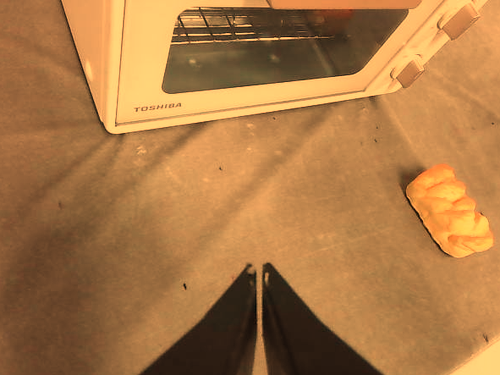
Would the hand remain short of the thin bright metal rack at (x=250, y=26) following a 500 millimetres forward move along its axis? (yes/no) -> no
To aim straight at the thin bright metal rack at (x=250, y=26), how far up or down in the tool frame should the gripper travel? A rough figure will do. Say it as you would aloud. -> up by eighty-six millimetres
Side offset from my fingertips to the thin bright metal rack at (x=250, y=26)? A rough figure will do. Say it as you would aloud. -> left by twelve millimetres
